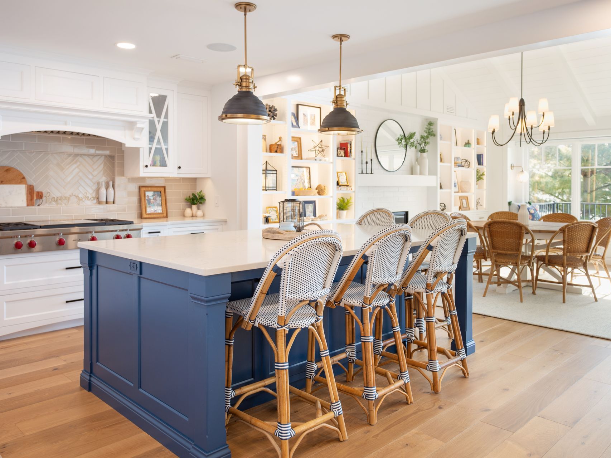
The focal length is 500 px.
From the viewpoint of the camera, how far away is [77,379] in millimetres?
3304

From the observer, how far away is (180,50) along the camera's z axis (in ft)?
14.1

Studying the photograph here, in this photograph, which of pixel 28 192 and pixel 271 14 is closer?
pixel 271 14

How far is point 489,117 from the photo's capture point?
9128 millimetres

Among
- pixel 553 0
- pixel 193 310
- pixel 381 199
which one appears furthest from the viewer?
pixel 381 199

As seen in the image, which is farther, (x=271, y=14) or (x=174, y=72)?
(x=174, y=72)

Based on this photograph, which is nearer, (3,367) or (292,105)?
(3,367)

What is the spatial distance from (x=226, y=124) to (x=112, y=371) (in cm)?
328

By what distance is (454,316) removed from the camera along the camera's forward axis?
3.35 m

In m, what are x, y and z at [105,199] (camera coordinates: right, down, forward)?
(-2.13, -0.31, 5.26)

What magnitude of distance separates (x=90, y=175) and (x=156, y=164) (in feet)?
2.26

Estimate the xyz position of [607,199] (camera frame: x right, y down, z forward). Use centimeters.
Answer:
(505, -50, 831)

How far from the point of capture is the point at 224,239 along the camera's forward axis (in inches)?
132

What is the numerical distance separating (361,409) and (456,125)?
22.2 feet

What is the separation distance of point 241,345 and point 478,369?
1749mm

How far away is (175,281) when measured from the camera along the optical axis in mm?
2396

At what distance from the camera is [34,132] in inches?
187

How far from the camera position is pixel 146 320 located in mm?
2636

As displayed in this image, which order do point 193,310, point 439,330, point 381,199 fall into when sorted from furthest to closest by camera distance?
point 381,199 → point 439,330 → point 193,310

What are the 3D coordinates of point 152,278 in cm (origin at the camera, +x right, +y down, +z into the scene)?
(-79, 26, 256)

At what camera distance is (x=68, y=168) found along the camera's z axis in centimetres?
502

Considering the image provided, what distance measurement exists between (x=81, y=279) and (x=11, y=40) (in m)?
2.09

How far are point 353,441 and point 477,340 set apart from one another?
203 centimetres
